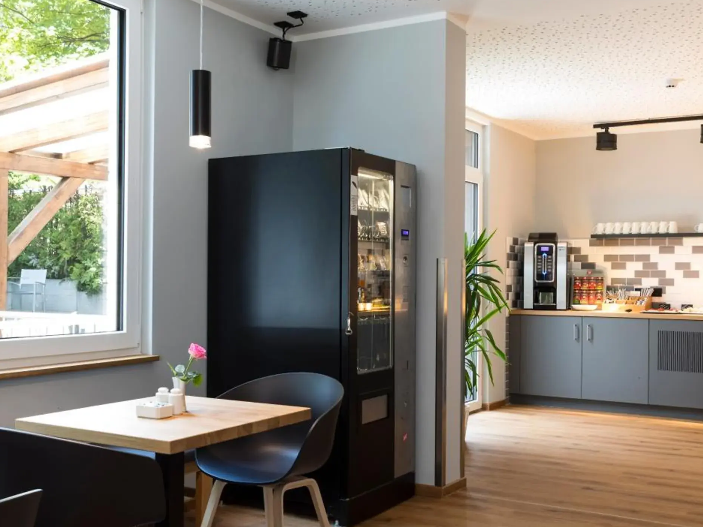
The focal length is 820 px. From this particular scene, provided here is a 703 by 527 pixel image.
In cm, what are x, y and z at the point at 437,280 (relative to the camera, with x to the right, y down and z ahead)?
(51, 10, 487)

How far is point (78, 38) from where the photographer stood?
417 centimetres

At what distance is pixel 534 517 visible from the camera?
174 inches

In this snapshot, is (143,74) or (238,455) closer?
(238,455)

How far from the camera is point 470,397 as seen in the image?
7.95m

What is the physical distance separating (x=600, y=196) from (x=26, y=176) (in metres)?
6.40

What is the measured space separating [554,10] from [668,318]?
389 cm

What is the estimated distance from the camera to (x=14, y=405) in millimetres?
3697

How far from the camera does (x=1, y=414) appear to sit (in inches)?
143

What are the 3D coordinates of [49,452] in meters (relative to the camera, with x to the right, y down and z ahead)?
(-0.85, 0.54, 2.37)

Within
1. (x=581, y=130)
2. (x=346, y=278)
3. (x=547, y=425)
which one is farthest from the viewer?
(x=581, y=130)

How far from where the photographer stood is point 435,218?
4.88 m

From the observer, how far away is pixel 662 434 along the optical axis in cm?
683

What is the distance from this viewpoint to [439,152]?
4867 mm

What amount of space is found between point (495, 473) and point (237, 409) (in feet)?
9.08

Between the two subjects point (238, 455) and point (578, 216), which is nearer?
point (238, 455)

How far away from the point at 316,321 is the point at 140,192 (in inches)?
45.3

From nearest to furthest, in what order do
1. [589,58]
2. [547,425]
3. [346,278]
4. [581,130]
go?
[346,278], [589,58], [547,425], [581,130]

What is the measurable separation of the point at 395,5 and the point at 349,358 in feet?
6.78

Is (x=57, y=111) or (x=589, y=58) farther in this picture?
(x=589, y=58)

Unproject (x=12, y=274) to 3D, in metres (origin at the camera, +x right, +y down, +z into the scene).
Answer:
(-1.54, 0.05, 3.82)

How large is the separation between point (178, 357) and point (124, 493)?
209 centimetres

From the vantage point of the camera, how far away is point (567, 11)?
4.81 m
